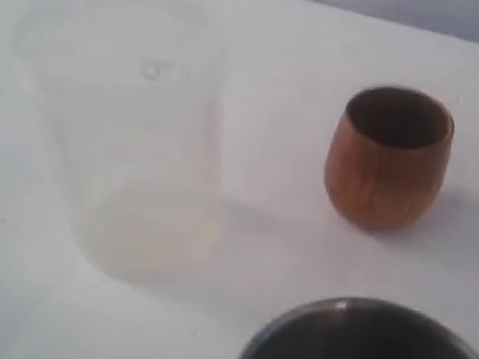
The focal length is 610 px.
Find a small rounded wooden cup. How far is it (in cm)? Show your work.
Pixel: (386, 165)
Edge pixels: (366, 228), (409, 89)
Span in the image = sqrt((409 - 366)^2 + (228 - 89)^2) = 145 px
Physical span: about 9.3 cm
Distance = focal length * physical span / span in the image = 610 * 9.3 / 145 = 39.1 cm
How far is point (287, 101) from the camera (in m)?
0.525
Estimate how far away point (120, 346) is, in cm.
34.2
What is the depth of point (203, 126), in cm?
29.4
